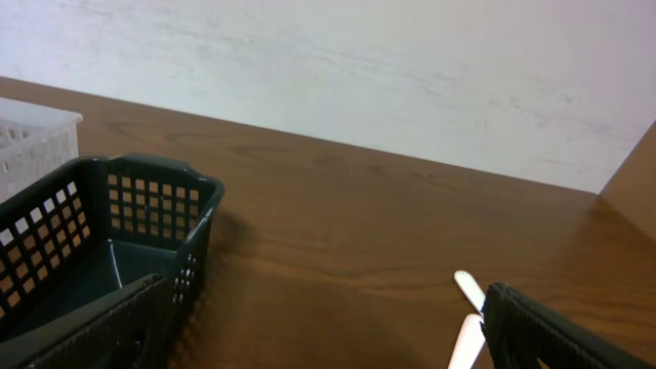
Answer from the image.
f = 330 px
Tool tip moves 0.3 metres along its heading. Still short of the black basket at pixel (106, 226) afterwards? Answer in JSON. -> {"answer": false}
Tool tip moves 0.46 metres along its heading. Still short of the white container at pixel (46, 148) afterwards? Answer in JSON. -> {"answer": false}
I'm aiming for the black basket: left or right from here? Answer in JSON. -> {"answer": "left"}
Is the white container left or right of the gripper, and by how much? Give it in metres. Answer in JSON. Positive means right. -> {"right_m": -0.245}
